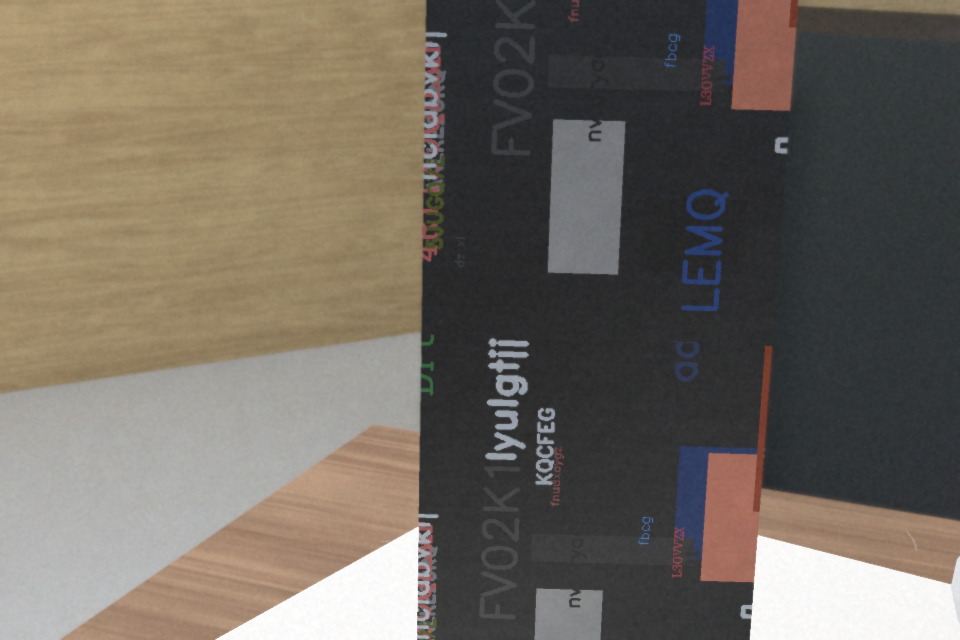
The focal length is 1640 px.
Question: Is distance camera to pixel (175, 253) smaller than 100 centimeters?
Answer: No

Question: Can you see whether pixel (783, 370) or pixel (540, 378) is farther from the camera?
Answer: pixel (783, 370)

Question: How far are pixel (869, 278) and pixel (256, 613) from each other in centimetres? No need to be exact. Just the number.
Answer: 196

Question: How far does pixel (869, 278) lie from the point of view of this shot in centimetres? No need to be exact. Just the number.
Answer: 230

